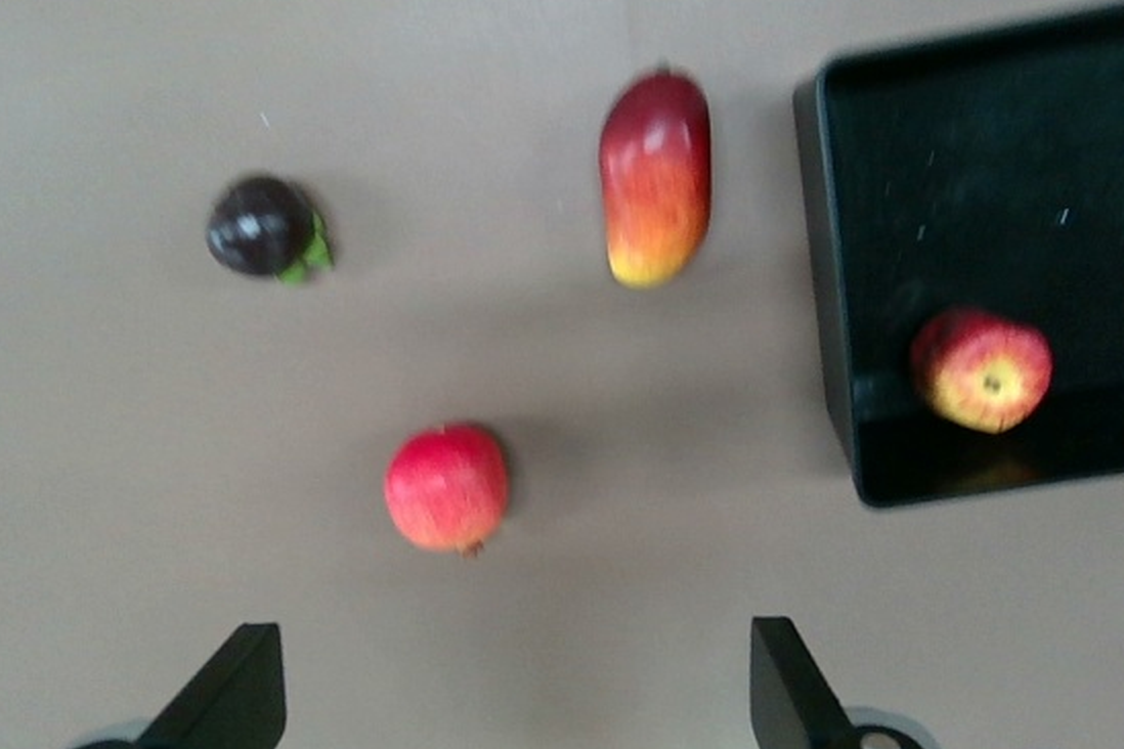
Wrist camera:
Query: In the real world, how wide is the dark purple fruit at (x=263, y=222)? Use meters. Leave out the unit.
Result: 0.053
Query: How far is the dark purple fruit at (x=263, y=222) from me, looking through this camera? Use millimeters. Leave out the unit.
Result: 448
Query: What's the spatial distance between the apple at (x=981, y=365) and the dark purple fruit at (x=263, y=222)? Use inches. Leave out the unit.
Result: 16.2
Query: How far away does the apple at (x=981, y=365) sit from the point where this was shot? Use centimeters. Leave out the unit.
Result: 44.2
